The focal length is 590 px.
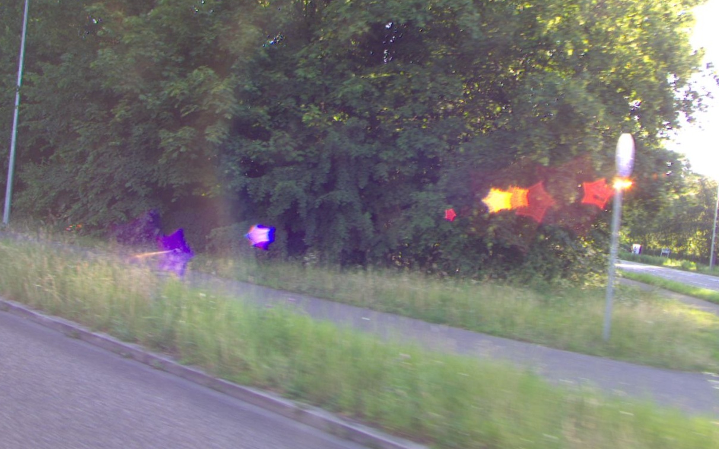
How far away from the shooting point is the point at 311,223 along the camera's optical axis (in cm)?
1444

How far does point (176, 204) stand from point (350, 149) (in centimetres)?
776

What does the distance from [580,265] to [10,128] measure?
18.8 meters

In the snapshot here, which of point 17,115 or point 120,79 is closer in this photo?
point 120,79

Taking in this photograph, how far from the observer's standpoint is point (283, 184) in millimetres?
14393

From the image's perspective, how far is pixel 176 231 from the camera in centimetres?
1672

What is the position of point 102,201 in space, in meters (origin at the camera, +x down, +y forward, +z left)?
(-0.61, 16.35, 7.20)

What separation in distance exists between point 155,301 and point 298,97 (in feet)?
30.9

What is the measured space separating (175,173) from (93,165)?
2631mm

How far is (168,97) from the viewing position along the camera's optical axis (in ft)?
46.2

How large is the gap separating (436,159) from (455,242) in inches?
116

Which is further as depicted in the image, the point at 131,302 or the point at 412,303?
the point at 412,303

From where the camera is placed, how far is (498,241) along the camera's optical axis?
576 inches

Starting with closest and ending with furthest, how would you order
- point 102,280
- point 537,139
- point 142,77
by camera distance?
1. point 102,280
2. point 537,139
3. point 142,77

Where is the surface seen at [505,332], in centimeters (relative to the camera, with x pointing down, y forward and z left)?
(154, 866, -217)

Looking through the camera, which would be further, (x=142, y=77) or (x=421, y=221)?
(x=142, y=77)

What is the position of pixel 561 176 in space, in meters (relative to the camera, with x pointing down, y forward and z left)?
(-1.06, 13.49, -4.64)

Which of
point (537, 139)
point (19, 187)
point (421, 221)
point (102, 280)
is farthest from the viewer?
point (19, 187)

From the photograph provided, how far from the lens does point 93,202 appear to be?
16.5 m

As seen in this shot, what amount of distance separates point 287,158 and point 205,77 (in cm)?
267

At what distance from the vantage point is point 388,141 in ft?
52.5

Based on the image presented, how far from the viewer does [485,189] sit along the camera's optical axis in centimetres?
1386

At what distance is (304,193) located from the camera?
47.7ft
